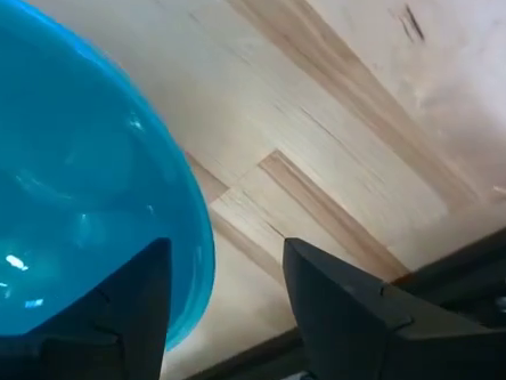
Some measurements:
- the teal bowl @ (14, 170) left or right of hand: Left
- the teal bowl camera depth: 6.2 in
